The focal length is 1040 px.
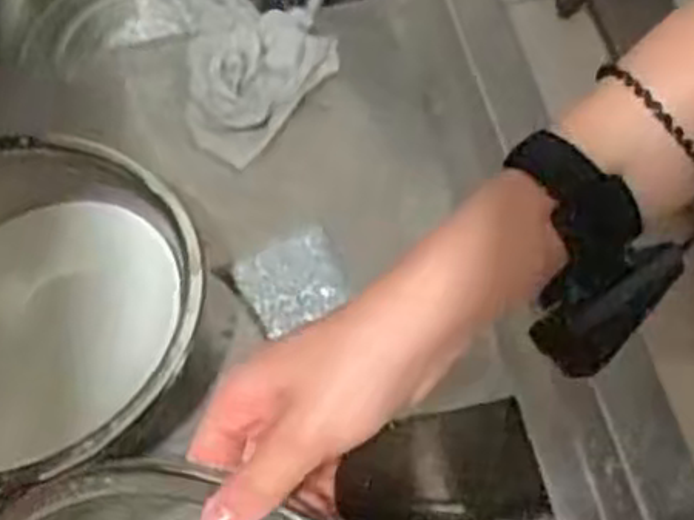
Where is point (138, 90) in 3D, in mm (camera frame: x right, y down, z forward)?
(-182, -148, 902)

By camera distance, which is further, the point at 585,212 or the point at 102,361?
the point at 102,361

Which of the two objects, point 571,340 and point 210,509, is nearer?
point 210,509

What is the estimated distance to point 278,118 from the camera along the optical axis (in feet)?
2.835

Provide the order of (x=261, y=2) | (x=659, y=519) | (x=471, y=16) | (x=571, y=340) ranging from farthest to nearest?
1. (x=261, y=2)
2. (x=471, y=16)
3. (x=659, y=519)
4. (x=571, y=340)

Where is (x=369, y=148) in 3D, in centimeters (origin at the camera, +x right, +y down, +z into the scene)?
(1.9, -9.4, 88.1)

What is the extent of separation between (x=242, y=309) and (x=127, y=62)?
29.1cm

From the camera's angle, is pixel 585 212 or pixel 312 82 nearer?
pixel 585 212

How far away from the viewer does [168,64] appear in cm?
90.4

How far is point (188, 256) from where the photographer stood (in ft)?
2.247

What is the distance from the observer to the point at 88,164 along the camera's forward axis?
2.425 feet

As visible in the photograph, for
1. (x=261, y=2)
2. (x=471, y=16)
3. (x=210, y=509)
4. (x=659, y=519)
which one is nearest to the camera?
(x=210, y=509)

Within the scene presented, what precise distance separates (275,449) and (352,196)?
474 mm

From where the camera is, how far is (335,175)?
873 millimetres

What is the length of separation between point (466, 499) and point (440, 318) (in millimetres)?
590

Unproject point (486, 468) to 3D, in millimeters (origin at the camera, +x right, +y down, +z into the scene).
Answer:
(130, 195, 974)

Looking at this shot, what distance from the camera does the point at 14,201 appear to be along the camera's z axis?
741 millimetres

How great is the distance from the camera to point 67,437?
0.779 meters

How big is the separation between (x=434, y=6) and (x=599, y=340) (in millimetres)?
540

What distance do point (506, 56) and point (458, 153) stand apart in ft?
0.323

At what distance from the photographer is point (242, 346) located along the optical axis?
771 mm

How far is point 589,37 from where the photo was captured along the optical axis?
219.6 centimetres

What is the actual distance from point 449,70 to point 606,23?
137.4 centimetres
